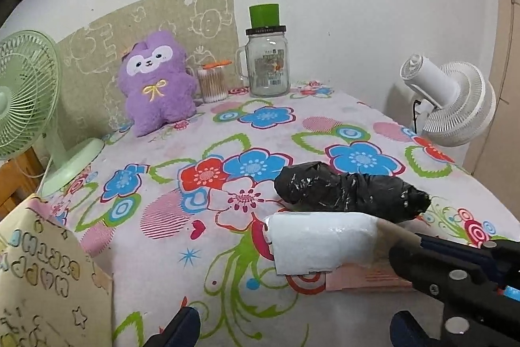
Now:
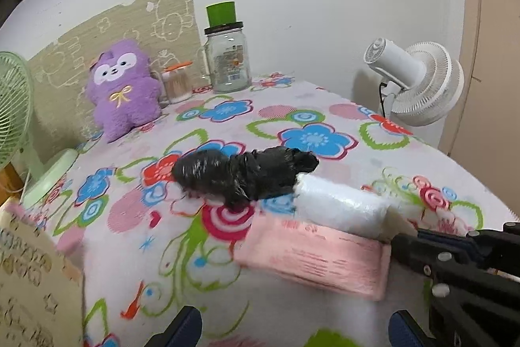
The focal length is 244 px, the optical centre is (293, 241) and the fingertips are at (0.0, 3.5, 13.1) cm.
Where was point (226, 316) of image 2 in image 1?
[284, 345]
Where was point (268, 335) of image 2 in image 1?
out of view
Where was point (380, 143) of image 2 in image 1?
[426, 170]
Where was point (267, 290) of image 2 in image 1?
[326, 320]
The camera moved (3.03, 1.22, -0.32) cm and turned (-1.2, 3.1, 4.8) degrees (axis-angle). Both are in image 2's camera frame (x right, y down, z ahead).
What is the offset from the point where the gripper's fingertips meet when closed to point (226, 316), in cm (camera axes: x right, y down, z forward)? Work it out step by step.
Match in image 1: (284, 345)
Lens distortion: too large to triangulate
Depth ≈ 13.0 cm
Right of the camera ≈ -3.8 cm
Down from the camera ≈ 4.2 cm
From the fingertips = (right, down, depth) − fingertips = (-3.8, 4.2, 13.0) − (0.0, 3.5, 13.1) = (-3.8, 0.7, -0.1) cm
Between the fingers? maybe
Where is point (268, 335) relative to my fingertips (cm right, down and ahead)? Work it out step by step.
Match in image 1: out of view, so can't triangulate
Depth ≈ 12.2 cm
Right of the camera ≈ -1.3 cm
Down from the camera ≈ 5.0 cm
From the fingertips = (right, down, depth) − fingertips = (-1.3, 5.0, 12.2) − (0.0, 3.5, 13.1) = (-1.3, 1.5, -0.9) cm
Between the fingers? maybe
